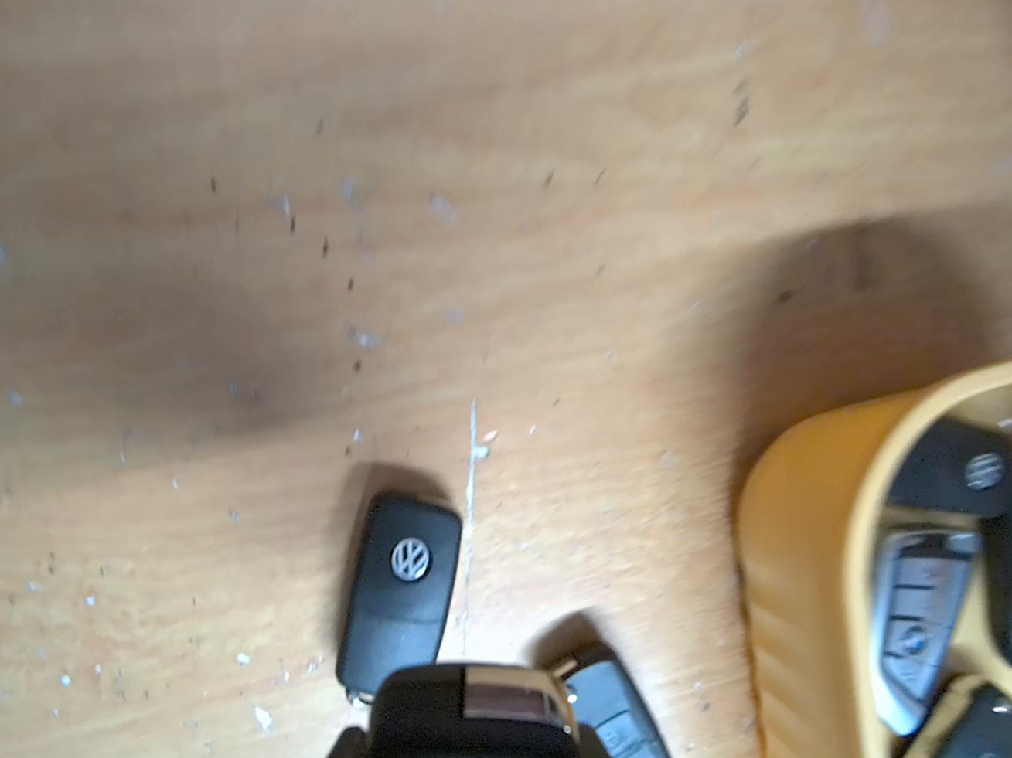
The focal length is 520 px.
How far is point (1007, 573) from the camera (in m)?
0.203
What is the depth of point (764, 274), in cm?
20.1
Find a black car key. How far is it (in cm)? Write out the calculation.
Position in the image: (410, 544)
Edges: (350, 589), (448, 611)
Size in the image = √((448 - 350)² + (611 - 589)²) = 100 px
Physical size ≈ 3.2 cm
Depth = focal length · physical size / size in the image = 520 · 3.2 / 100 = 16.6 cm
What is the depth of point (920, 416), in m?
0.146
